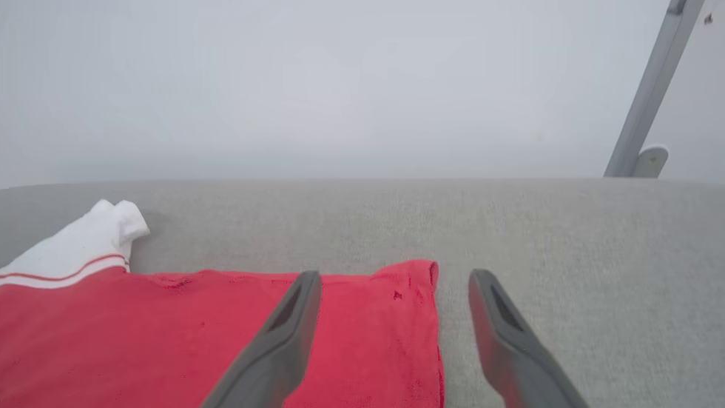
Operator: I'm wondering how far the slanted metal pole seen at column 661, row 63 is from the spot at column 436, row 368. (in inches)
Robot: roughly 19.2in
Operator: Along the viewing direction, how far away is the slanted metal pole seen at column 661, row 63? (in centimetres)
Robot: roughly 43.6cm
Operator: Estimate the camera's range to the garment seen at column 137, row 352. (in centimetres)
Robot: roughly 27.2cm
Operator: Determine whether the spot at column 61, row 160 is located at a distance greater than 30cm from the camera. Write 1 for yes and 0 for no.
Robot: 1
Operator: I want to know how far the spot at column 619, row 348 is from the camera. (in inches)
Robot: roughly 8.7in
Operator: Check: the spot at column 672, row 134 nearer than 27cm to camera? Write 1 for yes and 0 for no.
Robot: 0
